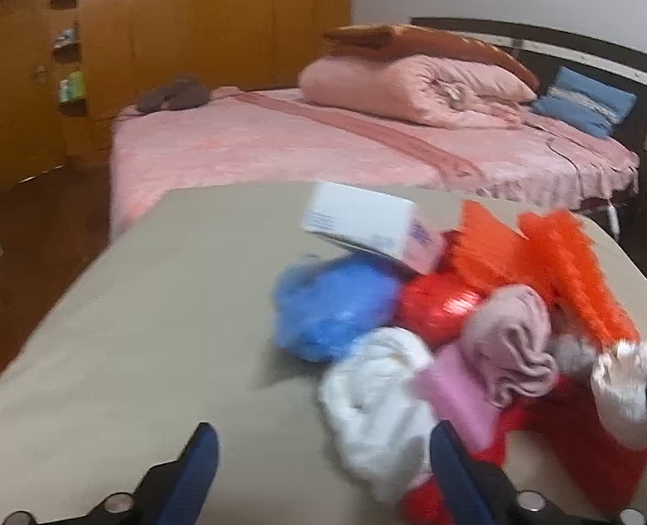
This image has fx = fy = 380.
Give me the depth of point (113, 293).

26.1cm

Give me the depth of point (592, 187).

107.3cm

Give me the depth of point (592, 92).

133.4cm

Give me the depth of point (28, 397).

17.2cm

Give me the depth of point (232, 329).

22.7cm

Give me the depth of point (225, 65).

276.6cm

